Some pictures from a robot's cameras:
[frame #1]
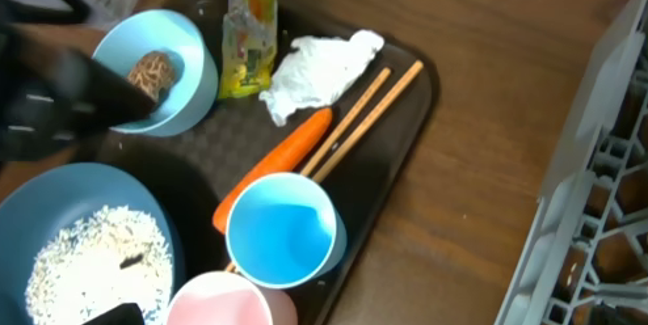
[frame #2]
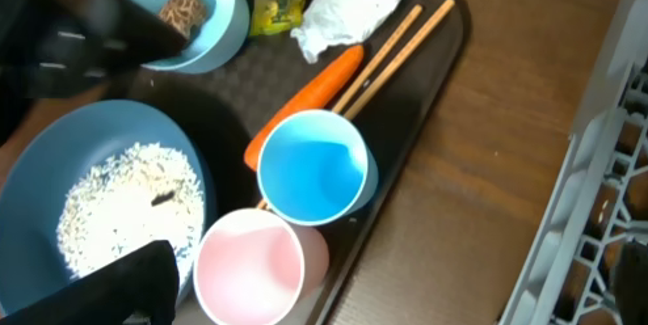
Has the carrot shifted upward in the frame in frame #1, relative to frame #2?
no

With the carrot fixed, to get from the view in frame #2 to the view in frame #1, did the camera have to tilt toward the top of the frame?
yes

